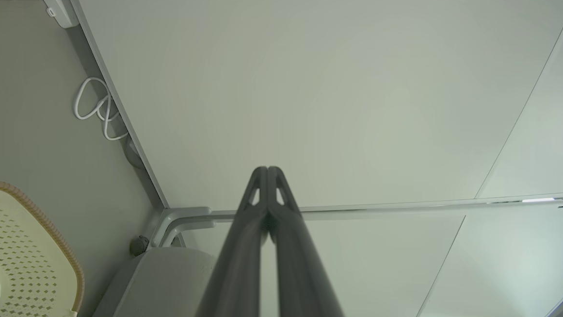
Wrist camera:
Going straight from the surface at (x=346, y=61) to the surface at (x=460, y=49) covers 28.5 centimetres.
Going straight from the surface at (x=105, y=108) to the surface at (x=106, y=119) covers 3.3 centimetres.
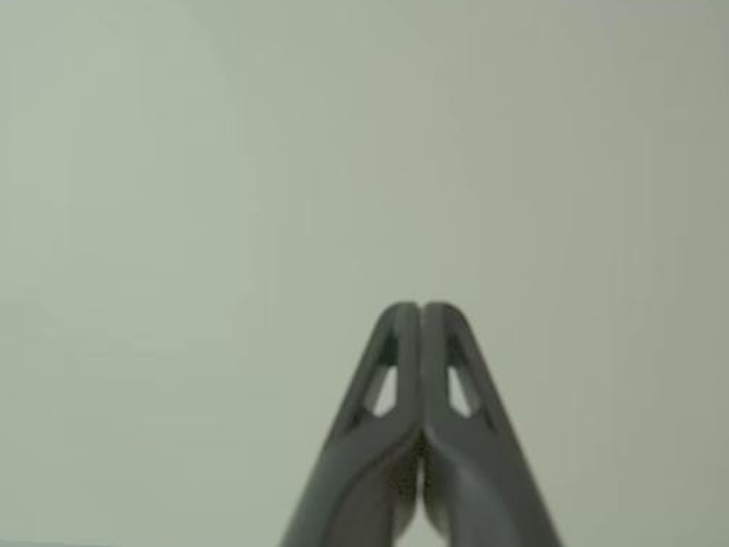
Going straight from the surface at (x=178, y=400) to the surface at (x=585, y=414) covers 50.1 centimetres.
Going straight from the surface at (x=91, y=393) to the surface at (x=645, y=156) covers 70.2 centimetres.
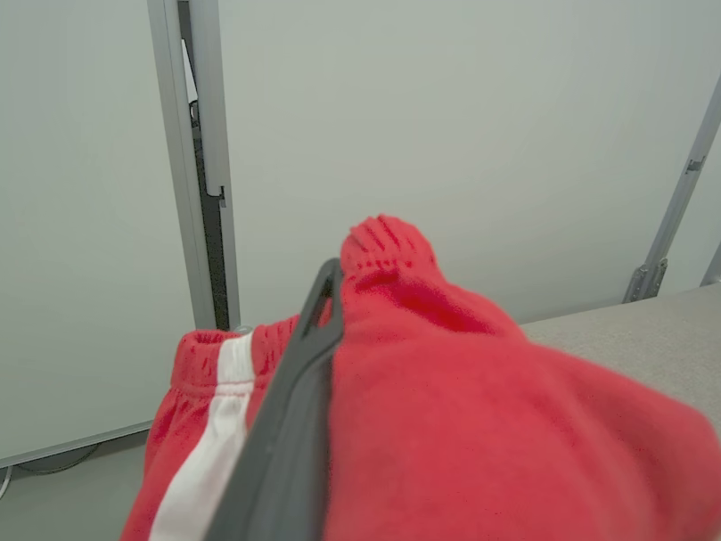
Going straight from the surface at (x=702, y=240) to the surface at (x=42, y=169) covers 129.3 centimetres.
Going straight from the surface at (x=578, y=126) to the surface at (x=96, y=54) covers 76.7 centimetres.
